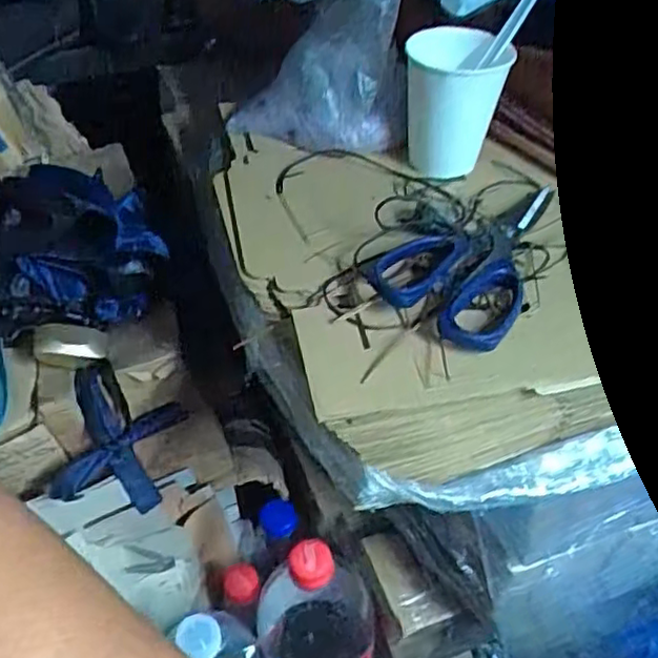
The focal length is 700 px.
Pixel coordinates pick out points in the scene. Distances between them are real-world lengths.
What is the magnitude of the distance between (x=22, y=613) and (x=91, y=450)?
303 mm

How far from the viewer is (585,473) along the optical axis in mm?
394

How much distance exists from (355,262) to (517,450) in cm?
15.0

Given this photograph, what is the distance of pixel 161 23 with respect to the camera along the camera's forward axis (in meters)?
0.721

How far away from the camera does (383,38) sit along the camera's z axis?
476 millimetres

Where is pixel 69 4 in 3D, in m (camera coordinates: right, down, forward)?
(-0.276, -0.345, 0.747)

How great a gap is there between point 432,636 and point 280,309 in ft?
1.045

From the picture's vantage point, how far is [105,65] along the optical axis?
2.480ft

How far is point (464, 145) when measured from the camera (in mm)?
509

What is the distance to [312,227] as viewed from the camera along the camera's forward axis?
1.532 ft

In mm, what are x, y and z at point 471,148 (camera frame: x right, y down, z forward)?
(104, -132, 514)

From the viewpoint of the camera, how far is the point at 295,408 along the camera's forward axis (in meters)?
0.397

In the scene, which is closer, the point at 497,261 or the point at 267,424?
the point at 497,261

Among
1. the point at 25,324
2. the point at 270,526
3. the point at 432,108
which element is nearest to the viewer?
the point at 432,108

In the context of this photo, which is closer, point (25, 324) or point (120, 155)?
point (25, 324)

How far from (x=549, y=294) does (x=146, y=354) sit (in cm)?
28.4

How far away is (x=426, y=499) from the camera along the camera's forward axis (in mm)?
373

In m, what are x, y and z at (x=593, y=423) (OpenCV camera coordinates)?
(0.152, 0.054, 0.403)

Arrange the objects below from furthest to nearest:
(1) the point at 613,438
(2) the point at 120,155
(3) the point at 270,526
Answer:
(2) the point at 120,155, (3) the point at 270,526, (1) the point at 613,438

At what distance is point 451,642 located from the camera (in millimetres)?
587

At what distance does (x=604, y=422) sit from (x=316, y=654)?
287mm

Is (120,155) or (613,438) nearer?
(613,438)

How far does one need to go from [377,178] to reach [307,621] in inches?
13.43
